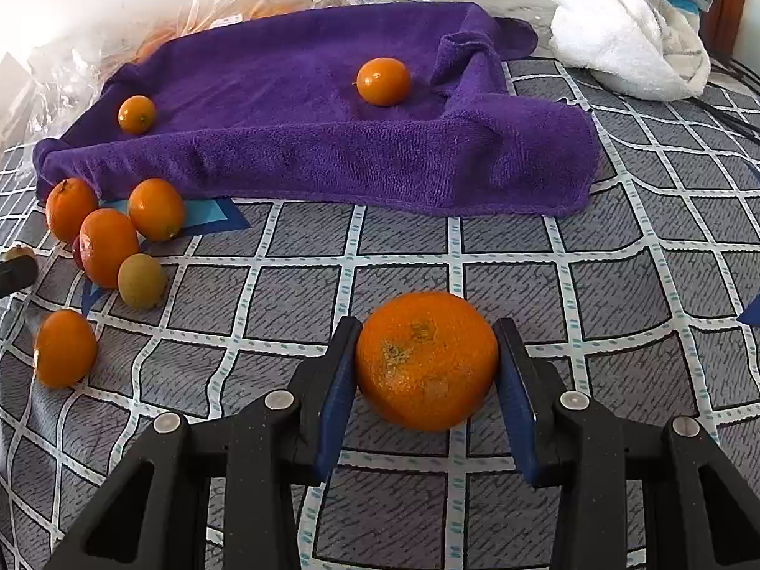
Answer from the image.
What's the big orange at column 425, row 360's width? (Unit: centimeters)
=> Roughly 3.8 centimeters.
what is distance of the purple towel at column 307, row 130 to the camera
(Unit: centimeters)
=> That's 16.0 centimeters.
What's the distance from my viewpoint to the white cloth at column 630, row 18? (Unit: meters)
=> Its depth is about 0.201 meters.
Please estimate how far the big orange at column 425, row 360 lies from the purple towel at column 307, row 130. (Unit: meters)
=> It comes to 0.115 meters.
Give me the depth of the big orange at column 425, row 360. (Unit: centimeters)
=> 9.2 centimeters from the camera.
